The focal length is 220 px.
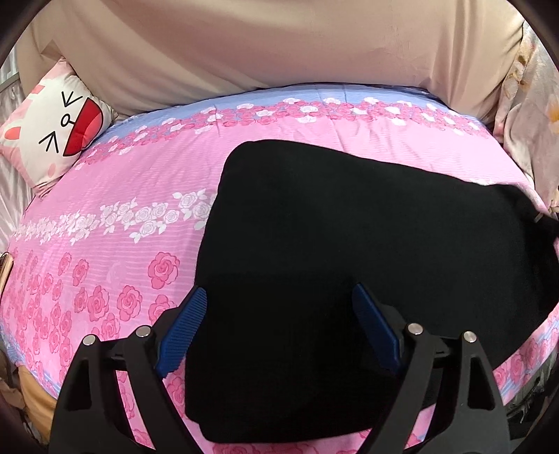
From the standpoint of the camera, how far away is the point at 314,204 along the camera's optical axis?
6.41 inches

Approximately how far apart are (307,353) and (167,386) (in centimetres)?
10.9

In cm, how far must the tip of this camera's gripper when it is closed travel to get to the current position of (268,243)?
2.9

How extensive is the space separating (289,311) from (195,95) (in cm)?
55.7

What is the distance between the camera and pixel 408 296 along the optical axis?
0.12m

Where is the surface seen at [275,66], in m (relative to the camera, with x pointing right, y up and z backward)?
(-0.005, 0.358, -0.377)

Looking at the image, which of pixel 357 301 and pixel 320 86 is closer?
pixel 357 301

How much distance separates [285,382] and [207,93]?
1.914ft

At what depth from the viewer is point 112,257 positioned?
18.6 centimetres

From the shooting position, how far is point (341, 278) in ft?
0.43

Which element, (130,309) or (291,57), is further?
(291,57)

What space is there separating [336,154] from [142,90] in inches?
21.78

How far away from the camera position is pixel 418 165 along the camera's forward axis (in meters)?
0.25

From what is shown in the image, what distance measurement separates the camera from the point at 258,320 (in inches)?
4.65

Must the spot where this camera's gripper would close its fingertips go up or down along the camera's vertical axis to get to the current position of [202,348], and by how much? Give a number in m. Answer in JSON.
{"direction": "down", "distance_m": 0.037}

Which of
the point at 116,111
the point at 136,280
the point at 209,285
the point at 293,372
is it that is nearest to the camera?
the point at 293,372

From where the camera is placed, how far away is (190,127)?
36.9cm

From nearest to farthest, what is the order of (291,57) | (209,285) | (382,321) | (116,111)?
1. (382,321)
2. (209,285)
3. (291,57)
4. (116,111)

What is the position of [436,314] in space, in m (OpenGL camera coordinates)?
(0.109, -0.059, -0.110)

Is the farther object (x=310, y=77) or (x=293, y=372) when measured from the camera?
(x=310, y=77)

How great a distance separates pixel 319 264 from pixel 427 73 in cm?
59.1

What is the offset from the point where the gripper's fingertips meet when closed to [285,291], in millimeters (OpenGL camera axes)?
(5, -4, 3)

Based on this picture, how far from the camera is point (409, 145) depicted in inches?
11.10

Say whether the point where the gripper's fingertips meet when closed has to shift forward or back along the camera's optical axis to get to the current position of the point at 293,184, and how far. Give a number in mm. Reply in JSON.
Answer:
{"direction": "forward", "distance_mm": 44}

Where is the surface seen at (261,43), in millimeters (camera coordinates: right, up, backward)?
(-32, 372, -314)

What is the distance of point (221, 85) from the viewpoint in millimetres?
432

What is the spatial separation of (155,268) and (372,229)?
191mm
